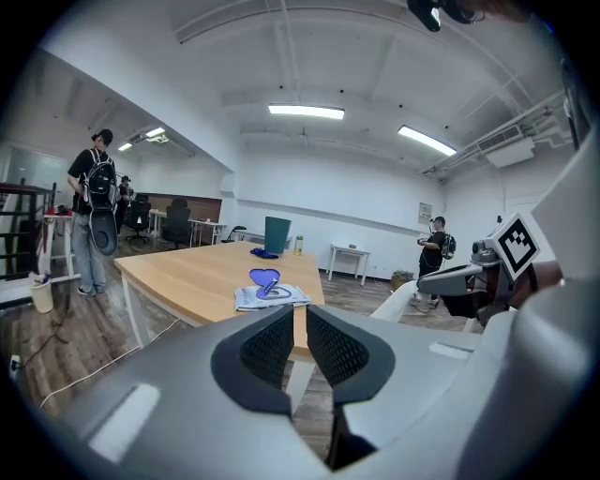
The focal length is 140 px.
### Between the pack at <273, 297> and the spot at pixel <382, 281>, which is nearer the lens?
The pack at <273, 297>

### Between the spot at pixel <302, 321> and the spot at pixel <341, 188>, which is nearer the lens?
The spot at pixel <302, 321>

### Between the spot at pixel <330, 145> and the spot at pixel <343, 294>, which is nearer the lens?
The spot at pixel <343, 294>

